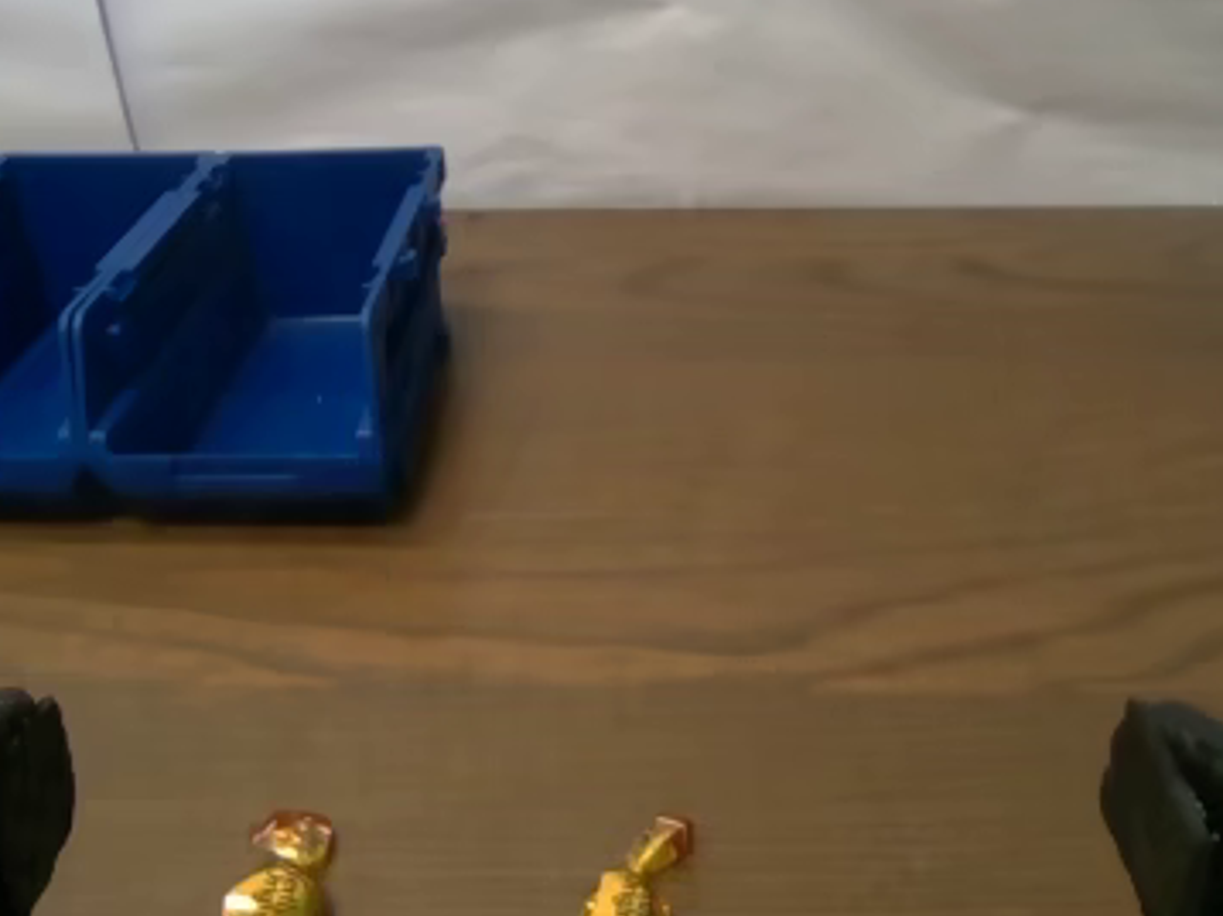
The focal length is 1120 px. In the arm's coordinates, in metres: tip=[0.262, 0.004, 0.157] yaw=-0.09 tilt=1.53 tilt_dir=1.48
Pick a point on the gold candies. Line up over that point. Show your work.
Gold candies: at (633, 900)
Where the gripper would land: below the image
Offset right in the image ≈ 0.002 m
Offset up in the image ≈ 0.087 m
Image right, in the arm's axes = (cos(yaw), sin(yaw)) = (cos(-0.09), sin(-0.09)) = (0.996, -0.090)
Image up, in the arm's axes = (-sin(yaw), cos(yaw)) = (0.090, 0.996)
Move = offset right × image right + offset up × image up = 0.002 × (0.996, -0.090) + 0.087 × (0.090, 0.996) = (0.010, 0.086) m
Target = tip + move = (0.262, 0.004) + (0.010, 0.086) = (0.272, 0.090) m
Length of the move = √(0.010² + 0.086²) = 0.087 m
Lined up before the move (within 0.02 m)? 0.087 ≥ 0.02, so no
